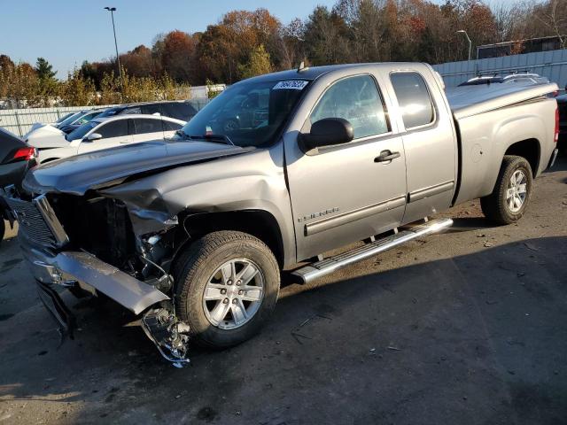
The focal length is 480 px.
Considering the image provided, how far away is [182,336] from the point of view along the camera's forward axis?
10.6 feet

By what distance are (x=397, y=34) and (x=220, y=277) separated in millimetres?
60538

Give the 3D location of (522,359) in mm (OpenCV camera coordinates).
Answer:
(1613, 990, 3275)

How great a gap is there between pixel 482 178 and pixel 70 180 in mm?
4132

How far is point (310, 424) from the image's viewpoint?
9.02 ft

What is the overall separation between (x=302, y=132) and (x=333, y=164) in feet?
1.20

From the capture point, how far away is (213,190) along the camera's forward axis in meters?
3.32

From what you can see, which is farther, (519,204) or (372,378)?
(519,204)

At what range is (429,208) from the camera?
488 cm

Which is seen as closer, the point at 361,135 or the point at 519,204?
the point at 361,135

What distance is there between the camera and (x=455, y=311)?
398 cm

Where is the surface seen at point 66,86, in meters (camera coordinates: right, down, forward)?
(-12.87, -7.47, 28.70)

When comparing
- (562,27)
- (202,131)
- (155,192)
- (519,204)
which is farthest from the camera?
(562,27)

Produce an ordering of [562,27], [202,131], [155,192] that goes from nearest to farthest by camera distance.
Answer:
[155,192], [202,131], [562,27]

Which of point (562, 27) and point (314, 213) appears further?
point (562, 27)

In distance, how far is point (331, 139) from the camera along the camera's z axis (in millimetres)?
3693

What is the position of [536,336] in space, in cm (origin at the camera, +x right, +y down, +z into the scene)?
(184, 91, 353)

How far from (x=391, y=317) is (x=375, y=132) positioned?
1.61m

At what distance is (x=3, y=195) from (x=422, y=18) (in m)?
66.2

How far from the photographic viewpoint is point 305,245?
12.9 ft

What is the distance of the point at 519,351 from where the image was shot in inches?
132

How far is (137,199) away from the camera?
3090 mm

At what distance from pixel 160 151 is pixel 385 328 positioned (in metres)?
2.21
